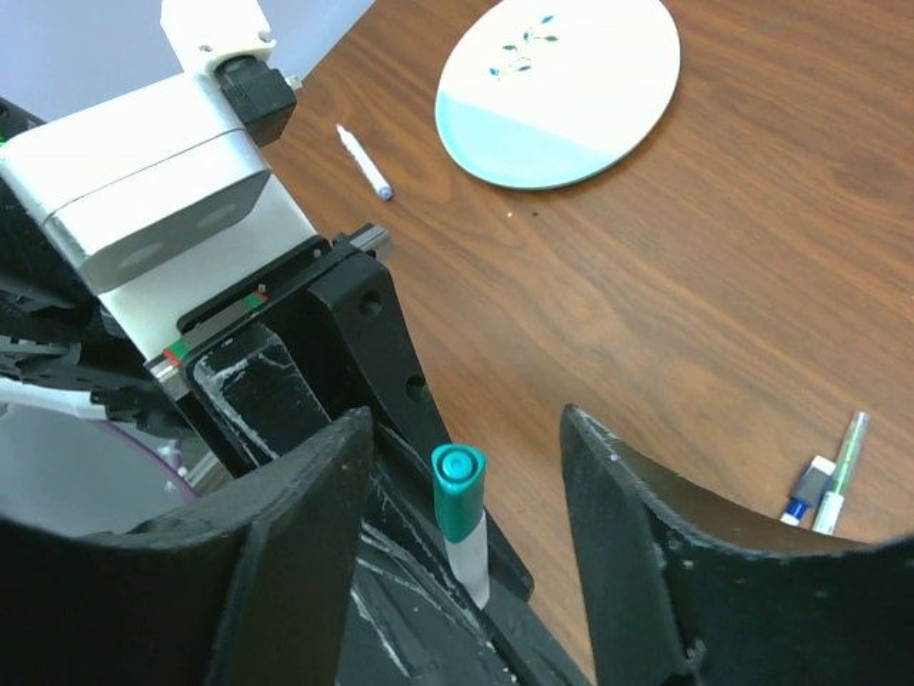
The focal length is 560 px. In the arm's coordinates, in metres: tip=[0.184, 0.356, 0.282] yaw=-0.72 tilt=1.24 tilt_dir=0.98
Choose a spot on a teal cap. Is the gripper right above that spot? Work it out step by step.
Teal cap: pixel (459, 465)
Spot straight below the gripper: (604, 497)
Gap right in the image ≈ 0.007 m (measured parallel to the ground, though from here the point appears left of the landing spot)
Gap up in the image ≈ -0.015 m (measured parallel to the ground, though from here the point appears above the landing spot)
Image right, in the arm's axes = (cos(yaw), sin(yaw)) = (cos(-0.72), sin(-0.72)) = (0.752, -0.659)
Image up, in the arm's axes = (-sin(yaw), cos(yaw)) = (0.659, 0.752)
Move = gap right × image right + gap up × image up = 0.007 × (0.752, -0.659) + (-0.015) × (0.659, 0.752) = (-0.005, -0.016) m
Target = tip + move = (0.184, 0.356) + (-0.005, -0.016) = (0.179, 0.340) m
Length of the move = √((-0.005)² + (-0.016)²) = 0.017 m
Lined up (within 0.02 m)? 0.017 < 0.02, so yes
